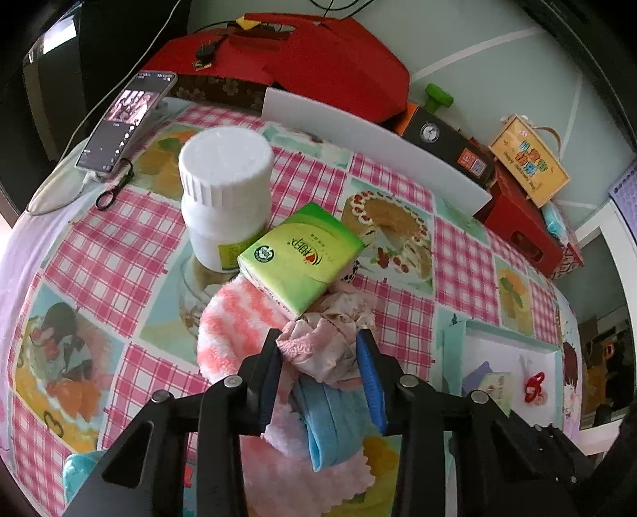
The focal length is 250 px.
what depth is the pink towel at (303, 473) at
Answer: Approx. 11.4 cm
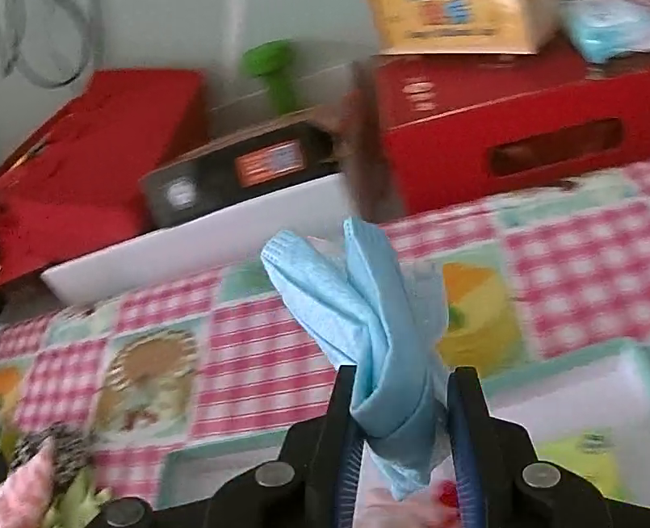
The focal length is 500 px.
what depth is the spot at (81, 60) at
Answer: Approx. 67.1 cm
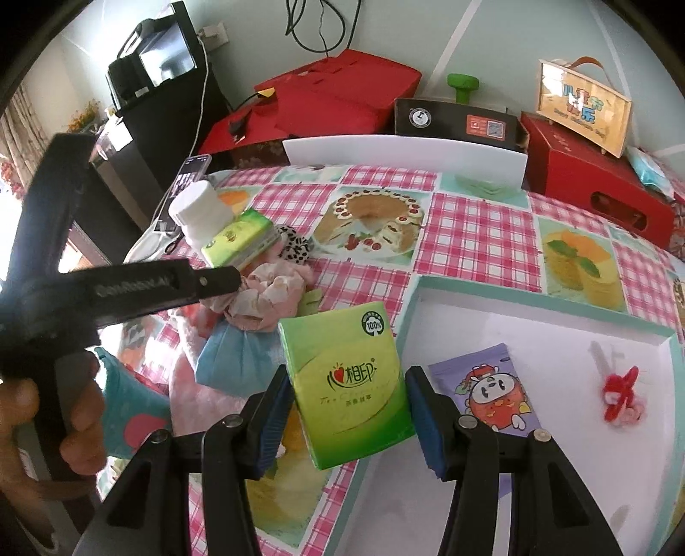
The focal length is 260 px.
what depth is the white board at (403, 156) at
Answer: Approx. 34.1 cm
